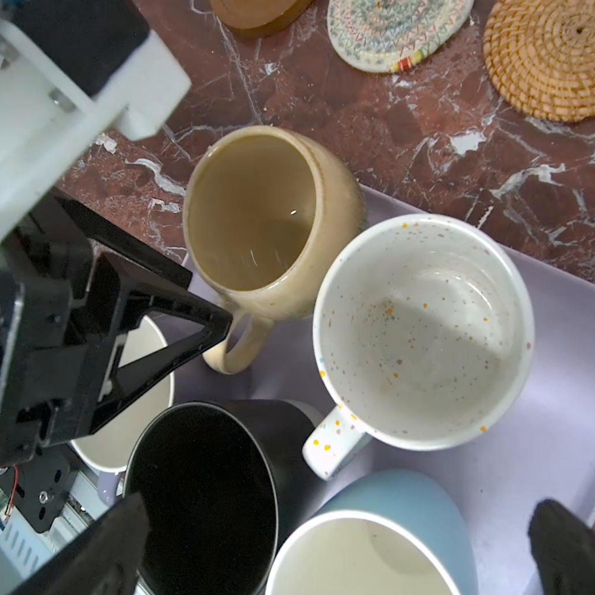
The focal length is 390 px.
How wide do my fingers need to spread to hold the white speckled cup @ (424, 311)? [centimeters] Answer: 8.7 centimetres
Compare the depth of the black cup @ (221, 476) and the light blue cup @ (374, 570); which is closer to the camera? Answer: the light blue cup
